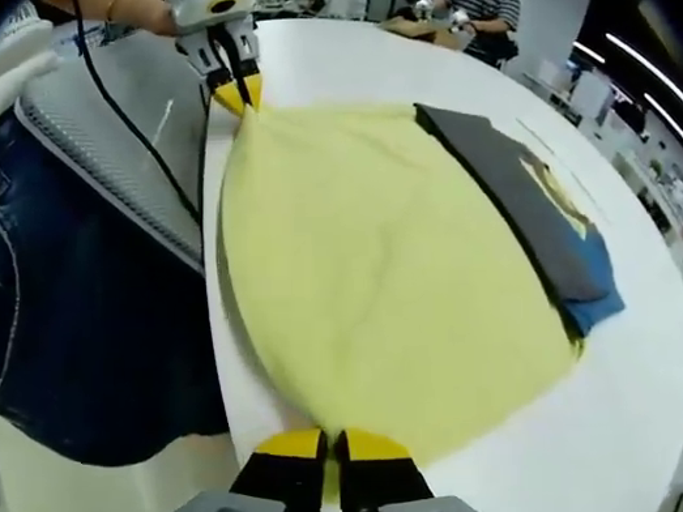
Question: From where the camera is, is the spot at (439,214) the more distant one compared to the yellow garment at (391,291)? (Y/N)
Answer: Y

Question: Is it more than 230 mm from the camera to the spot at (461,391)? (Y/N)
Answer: N

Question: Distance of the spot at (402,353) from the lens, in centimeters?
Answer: Around 14.4 cm.

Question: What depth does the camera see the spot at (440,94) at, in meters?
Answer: 0.419 m.

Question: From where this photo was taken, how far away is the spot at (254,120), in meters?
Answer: About 0.253 m.

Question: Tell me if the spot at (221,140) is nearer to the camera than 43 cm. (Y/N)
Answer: Y

